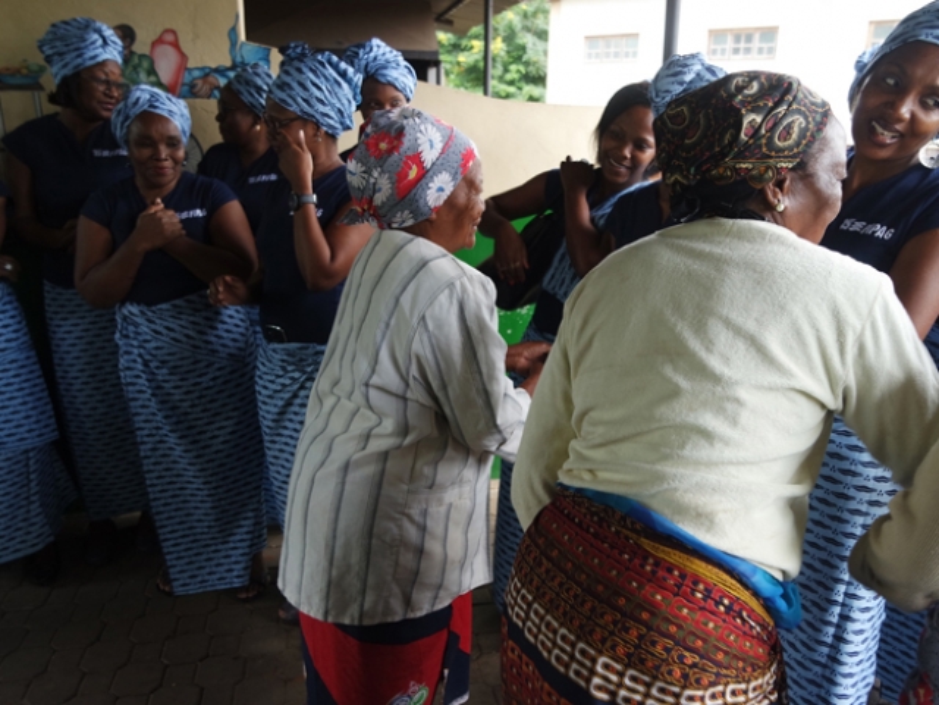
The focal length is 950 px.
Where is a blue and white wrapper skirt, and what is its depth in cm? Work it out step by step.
Pixel: (197, 436)
Opposite edges: (176, 301), (217, 589)
Apparent size = sqrt((217 - 176)**2 + (589 - 301)**2) = 291 px
True size ~ 93.3 cm
Distance = focal length * true size / apparent size = 950 * 93.3 / 291 = 304.6 cm
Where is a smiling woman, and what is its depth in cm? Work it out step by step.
Pixel: (181, 345)
Opposite edges: (141, 85), (220, 588)
Apparent size = sqrt((220 - 141)**2 + (588 - 85)**2) = 509 px
True size ~ 157.0 cm
Distance = focal length * true size / apparent size = 950 * 157.0 / 509 = 293.0 cm
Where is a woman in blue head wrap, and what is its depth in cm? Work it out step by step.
Pixel: (300, 250)
Opposite edges: (282, 611), (317, 56)
Apparent size = sqrt((317 - 282)**2 + (611 - 56)**2) = 556 px
True size ~ 150.3 cm
Distance = focal length * true size / apparent size = 950 * 150.3 / 556 = 256.8 cm
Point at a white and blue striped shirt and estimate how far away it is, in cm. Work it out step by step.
Pixel: (401, 439)
Opposite edges: (366, 622), (436, 246)
Apparent size = sqrt((436 - 366)**2 + (622 - 246)**2) = 382 px
True size ~ 77.4 cm
Distance = focal length * true size / apparent size = 950 * 77.4 / 382 = 192.5 cm
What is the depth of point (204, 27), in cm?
354.1
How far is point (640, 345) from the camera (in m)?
1.585
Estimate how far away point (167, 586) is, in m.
3.262
